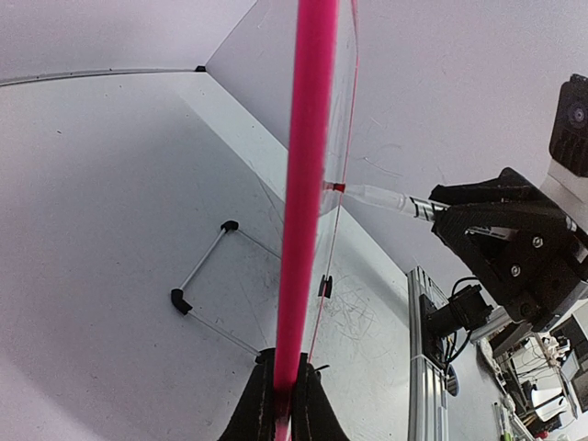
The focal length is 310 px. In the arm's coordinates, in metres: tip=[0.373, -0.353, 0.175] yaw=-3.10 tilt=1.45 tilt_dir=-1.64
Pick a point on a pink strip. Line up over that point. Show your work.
Pink strip: pixel (317, 16)
Going straight down, the gripper lands at: (138, 435)
Gap right in the picture ~ -0.058 m (as if seen from straight overhead; perspective puts the point's pixel right of the landing spot)
Gap up in the picture ~ 0.003 m
Picture right, in the arm's axes = (cos(yaw), sin(yaw)) = (cos(-3.10), sin(-3.10)) = (-0.999, -0.042)
Picture up, in the arm's axes = (-sin(yaw), cos(yaw)) = (0.042, -0.999)
Move = gap right * picture right + gap up * picture up = -0.058 * (-0.999, -0.042) + 0.003 * (0.042, -0.999) = (0.058, -0.001) m
Target = tip + move = (0.373, -0.353) + (0.058, -0.001) = (0.431, -0.354) m
Length of the move = sqrt(0.058**2 + (-0.001)**2) = 0.058 m
Lined up before moving (within 0.02 m)? 0.058 >= 0.02, so no
